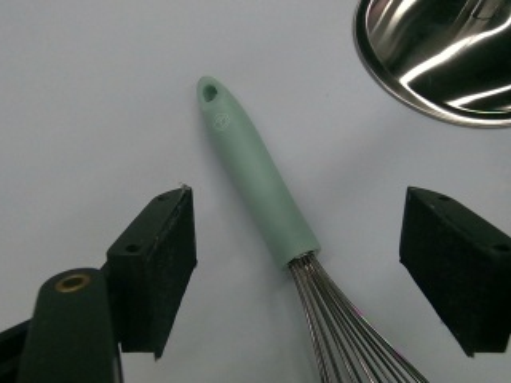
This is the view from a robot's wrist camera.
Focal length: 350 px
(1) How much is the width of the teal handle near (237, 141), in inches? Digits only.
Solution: 0.9
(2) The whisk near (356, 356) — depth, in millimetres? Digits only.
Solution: 154
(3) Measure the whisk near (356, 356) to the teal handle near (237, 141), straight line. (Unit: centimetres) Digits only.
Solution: 11.7
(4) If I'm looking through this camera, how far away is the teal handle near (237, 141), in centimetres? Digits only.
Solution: 17.9
